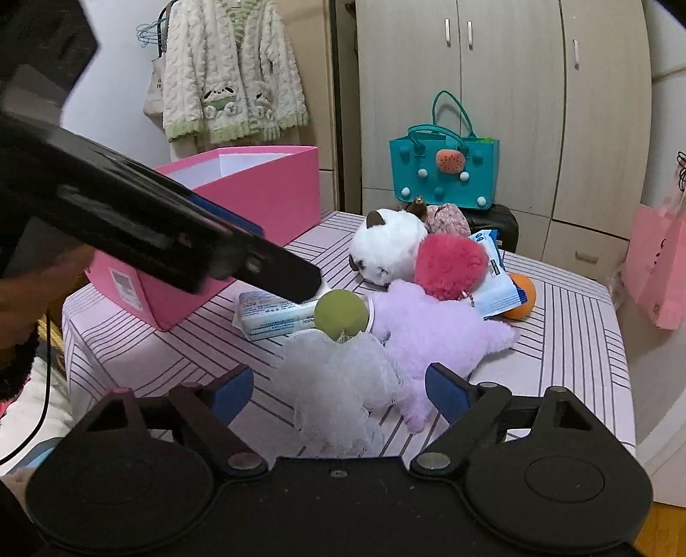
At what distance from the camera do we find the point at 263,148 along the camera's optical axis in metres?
0.431

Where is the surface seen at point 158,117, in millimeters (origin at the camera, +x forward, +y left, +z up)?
(1204, 880, 889)

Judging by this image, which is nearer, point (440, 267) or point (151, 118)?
point (440, 267)

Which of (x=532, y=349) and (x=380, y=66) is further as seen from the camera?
(x=380, y=66)

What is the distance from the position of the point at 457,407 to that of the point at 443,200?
0.866m

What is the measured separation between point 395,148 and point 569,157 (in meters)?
0.585

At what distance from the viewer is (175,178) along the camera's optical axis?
41.5cm

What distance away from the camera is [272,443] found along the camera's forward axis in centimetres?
17.1

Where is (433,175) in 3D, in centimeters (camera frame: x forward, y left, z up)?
(83.2, -27.2, 34.6)

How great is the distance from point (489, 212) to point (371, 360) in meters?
0.849

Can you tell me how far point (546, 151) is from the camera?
2.567 feet

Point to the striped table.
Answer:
(570, 343)

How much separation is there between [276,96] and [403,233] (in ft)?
3.444

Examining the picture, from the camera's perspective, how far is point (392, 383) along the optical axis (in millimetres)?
166

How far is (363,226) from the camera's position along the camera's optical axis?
290mm

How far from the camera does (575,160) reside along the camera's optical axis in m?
0.747

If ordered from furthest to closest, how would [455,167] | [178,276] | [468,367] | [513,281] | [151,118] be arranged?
[151,118] > [455,167] > [513,281] > [468,367] > [178,276]

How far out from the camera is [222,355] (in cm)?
23.4
